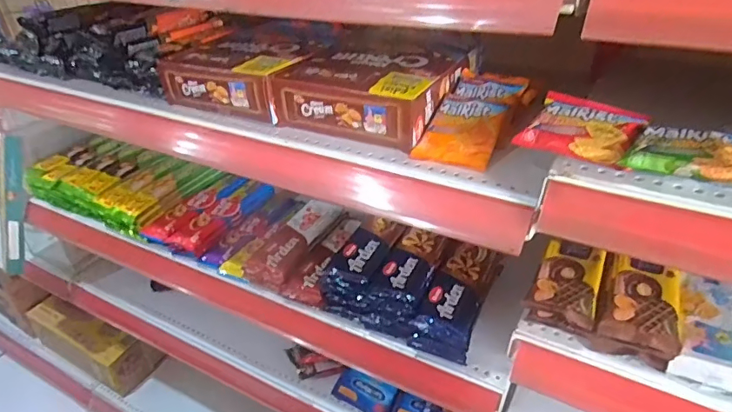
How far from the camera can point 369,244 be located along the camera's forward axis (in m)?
0.625

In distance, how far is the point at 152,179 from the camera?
81.8 cm

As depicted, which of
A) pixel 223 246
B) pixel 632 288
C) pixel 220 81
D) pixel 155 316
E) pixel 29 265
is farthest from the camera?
pixel 29 265

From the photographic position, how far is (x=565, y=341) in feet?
1.516

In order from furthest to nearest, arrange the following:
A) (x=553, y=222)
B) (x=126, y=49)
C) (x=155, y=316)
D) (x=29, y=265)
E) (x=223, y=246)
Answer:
(x=29, y=265), (x=155, y=316), (x=223, y=246), (x=126, y=49), (x=553, y=222)

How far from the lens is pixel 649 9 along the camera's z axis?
276 mm

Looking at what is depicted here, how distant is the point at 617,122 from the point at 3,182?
3.253 ft

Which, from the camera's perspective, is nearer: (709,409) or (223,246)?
(709,409)

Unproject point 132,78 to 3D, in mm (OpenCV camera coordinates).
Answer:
(-292, -159, 611)

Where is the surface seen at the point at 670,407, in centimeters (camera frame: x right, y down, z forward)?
(26.1, 17.2, 41.8)

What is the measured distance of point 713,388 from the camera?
40.0 centimetres

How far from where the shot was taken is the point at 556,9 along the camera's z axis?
29.7cm

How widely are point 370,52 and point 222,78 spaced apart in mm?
163

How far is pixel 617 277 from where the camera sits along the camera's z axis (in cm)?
46.3

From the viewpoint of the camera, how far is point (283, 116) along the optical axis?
52.1cm

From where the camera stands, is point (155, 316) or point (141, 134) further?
point (155, 316)

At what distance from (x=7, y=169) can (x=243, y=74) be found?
25.70 inches

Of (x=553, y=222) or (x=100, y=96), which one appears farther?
(x=100, y=96)

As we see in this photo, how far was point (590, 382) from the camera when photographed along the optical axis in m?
0.446

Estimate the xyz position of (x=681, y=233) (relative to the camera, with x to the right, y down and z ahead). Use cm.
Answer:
(21.5, 1.9, 33.3)

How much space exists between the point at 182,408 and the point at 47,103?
0.725 meters

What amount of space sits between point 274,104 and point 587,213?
1.061 ft

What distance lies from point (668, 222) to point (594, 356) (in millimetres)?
169
